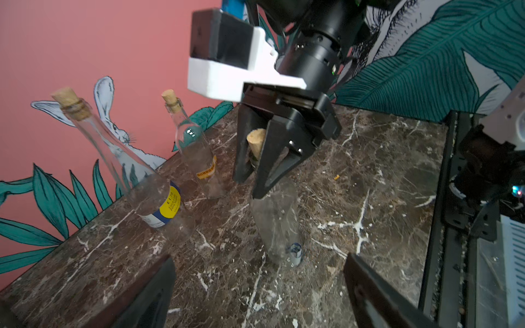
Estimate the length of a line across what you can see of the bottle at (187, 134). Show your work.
True size ≈ 26.7 cm
Opposite edges: (166, 90), (219, 197)
Size in the image = √((219 - 166)² + (197 - 90)²) = 119 px
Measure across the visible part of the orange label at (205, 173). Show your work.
True size ≈ 5.2 cm
Opposite edges: (200, 179), (216, 162)
Size in the image = √((216 - 200)² + (179 - 162)²) = 23 px
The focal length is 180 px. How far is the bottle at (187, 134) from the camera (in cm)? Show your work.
Depth = focal length × true size / size in the image = 180 × 26.7 / 119 = 40.4 cm
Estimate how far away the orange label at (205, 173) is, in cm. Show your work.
Depth = focal length × true size / size in the image = 180 × 5.2 / 23 = 40.7 cm
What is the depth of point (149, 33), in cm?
53.3
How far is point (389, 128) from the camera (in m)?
0.56
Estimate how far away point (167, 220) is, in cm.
36.4
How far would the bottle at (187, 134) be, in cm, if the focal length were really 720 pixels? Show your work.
Depth = focal length × true size / size in the image = 720 × 26.7 / 119 = 161.5 cm
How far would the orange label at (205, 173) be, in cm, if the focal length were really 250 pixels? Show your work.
Depth = focal length × true size / size in the image = 250 × 5.2 / 23 = 56.5 cm
